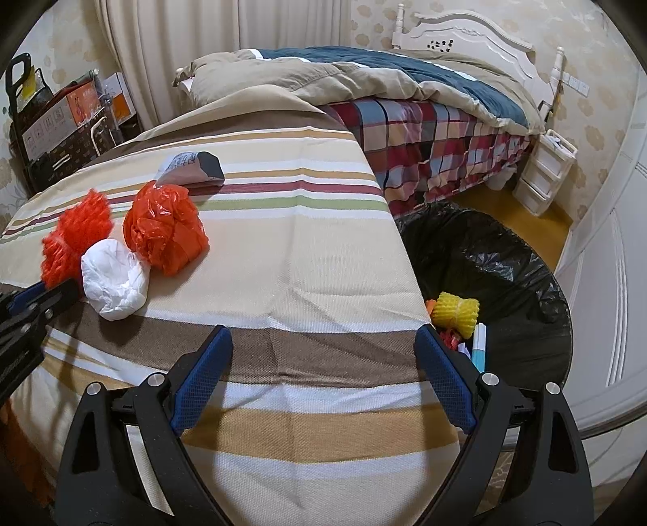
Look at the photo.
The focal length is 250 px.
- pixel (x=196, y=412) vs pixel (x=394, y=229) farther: Pixel (x=394, y=229)
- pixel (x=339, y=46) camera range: 137.8 cm
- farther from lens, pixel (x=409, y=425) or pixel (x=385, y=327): Pixel (x=385, y=327)
